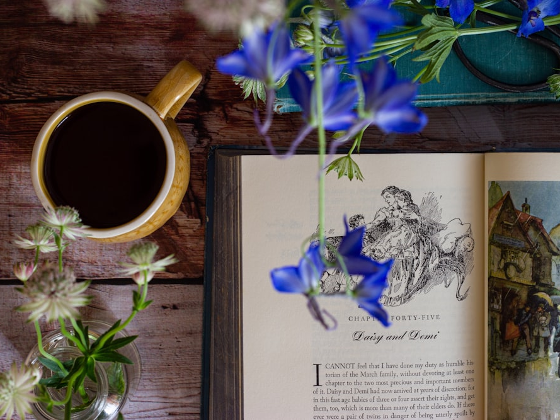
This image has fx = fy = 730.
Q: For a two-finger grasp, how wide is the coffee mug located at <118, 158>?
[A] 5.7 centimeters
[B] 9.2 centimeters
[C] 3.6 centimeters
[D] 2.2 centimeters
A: [B]
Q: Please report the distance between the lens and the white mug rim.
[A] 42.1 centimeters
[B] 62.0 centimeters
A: [A]
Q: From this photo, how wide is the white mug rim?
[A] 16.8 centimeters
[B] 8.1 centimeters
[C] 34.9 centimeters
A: [B]
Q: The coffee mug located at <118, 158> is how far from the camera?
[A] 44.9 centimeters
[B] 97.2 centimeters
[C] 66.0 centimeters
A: [A]
